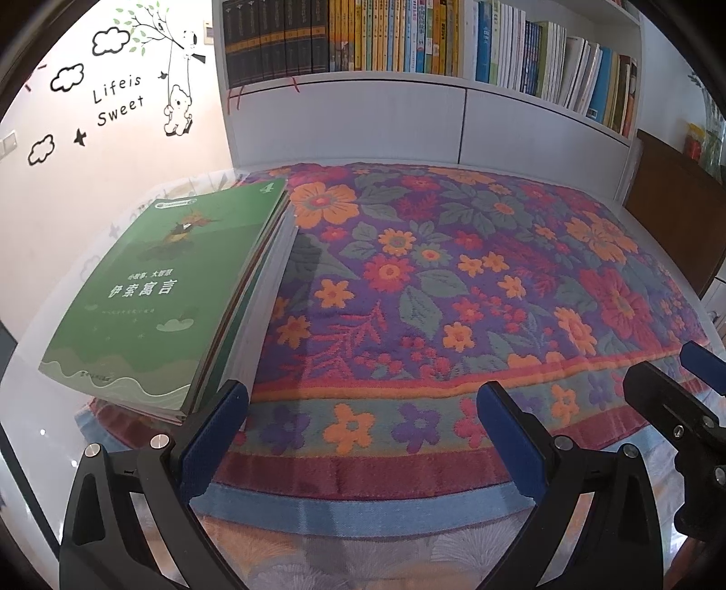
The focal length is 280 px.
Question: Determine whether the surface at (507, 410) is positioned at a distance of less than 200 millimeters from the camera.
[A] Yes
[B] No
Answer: [A] Yes

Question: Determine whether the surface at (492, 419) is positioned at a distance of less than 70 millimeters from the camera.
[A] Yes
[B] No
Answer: [B] No

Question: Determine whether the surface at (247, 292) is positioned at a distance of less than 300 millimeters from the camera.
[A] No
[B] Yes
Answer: [B] Yes

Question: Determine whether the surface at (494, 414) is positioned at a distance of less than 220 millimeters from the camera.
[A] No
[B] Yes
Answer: [B] Yes

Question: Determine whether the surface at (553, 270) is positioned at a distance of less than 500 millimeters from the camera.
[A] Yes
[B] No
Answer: [A] Yes

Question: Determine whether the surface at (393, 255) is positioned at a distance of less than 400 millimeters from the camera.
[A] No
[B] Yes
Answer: [B] Yes

